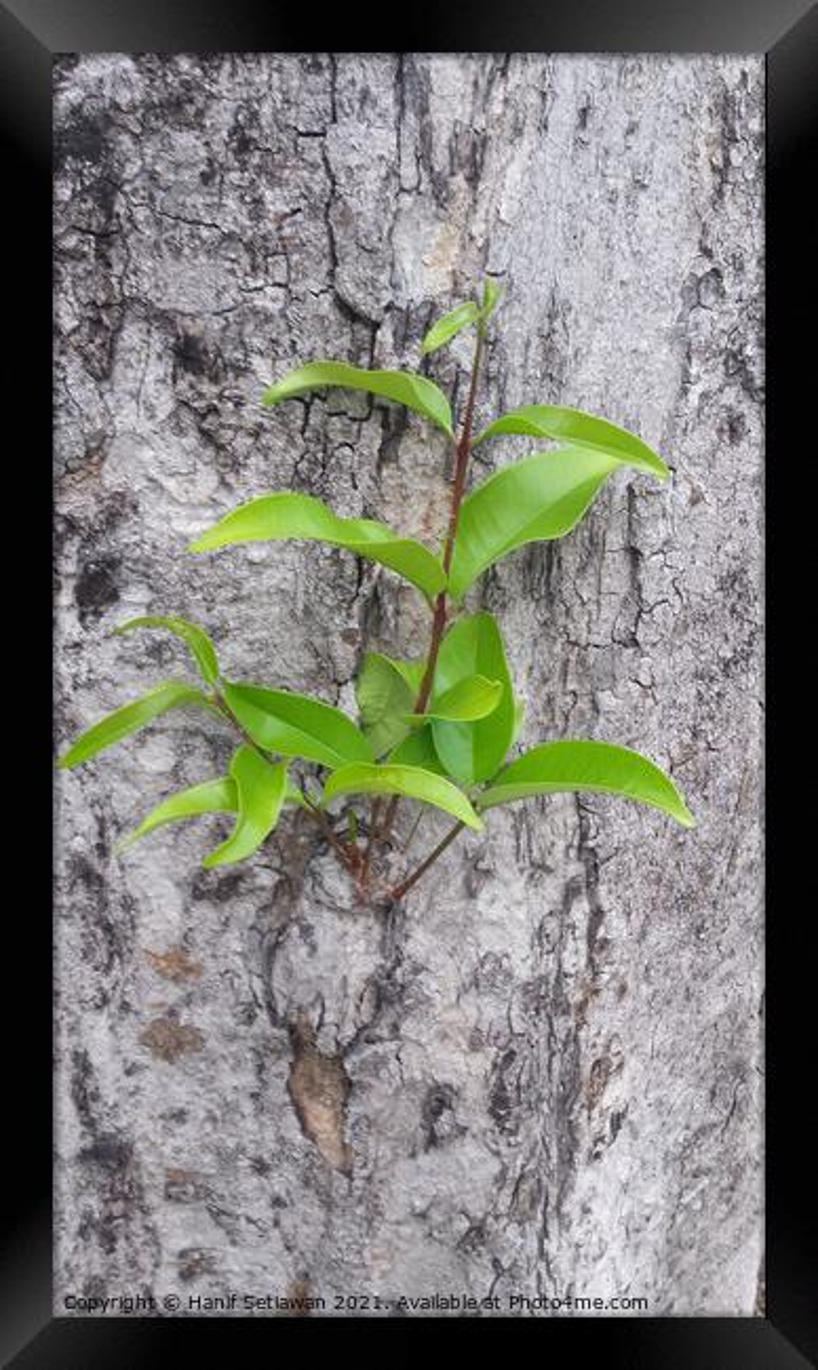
The real-world distance between the plant stem located at 445,555 and the young green leaf located at 325,530 is approximately 39 mm.
Measured across, the plant sprout comes to 156 mm.
The distance between the lens and the plant sprout is 340 mm.
